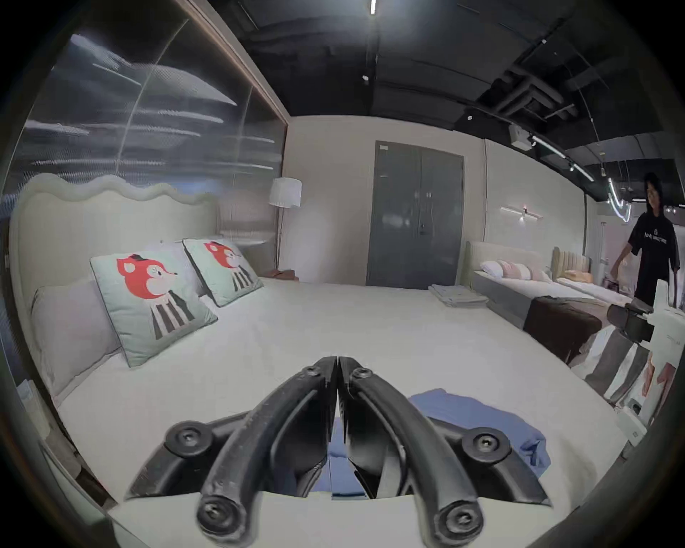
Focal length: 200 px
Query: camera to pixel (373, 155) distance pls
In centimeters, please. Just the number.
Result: 264.5
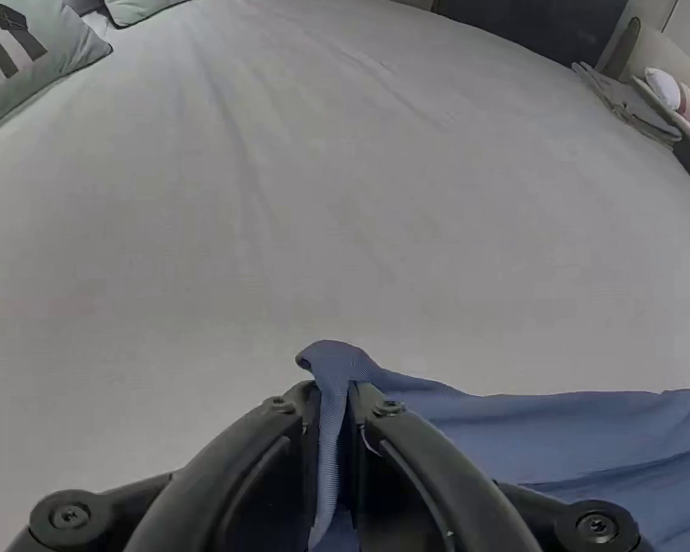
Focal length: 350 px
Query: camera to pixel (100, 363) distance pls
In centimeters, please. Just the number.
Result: 18.1
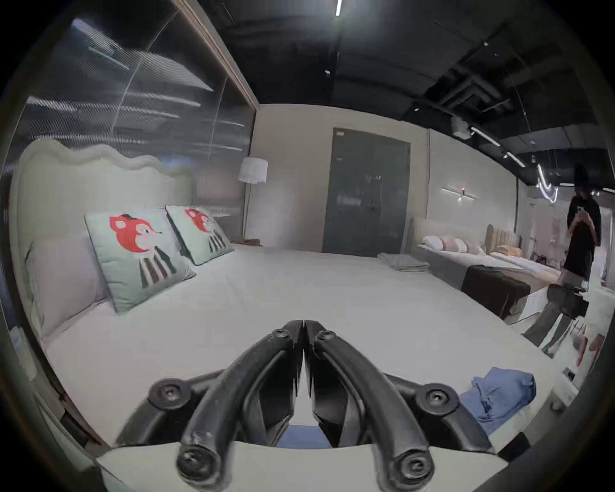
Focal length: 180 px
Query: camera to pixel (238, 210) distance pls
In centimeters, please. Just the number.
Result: 260.8
